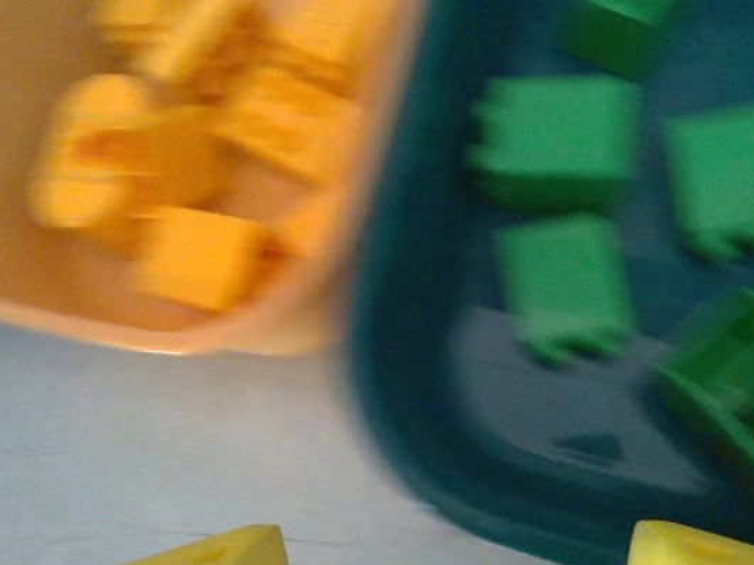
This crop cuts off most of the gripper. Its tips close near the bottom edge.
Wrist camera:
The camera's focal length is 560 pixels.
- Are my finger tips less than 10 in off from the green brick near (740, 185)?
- Yep.
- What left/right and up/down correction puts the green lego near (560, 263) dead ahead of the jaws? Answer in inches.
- Right 1.3 in / up 0.7 in.
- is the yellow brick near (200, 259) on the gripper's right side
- Nope.
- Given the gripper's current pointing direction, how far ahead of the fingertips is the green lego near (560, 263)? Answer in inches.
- 4.0 in.
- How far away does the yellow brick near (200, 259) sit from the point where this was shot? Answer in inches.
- 7.3 in.
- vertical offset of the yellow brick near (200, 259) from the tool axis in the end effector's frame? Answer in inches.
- Up 0.6 in.
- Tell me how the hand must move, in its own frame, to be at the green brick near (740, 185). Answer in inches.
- Right 3.4 in / up 1.6 in / forward 4.1 in.
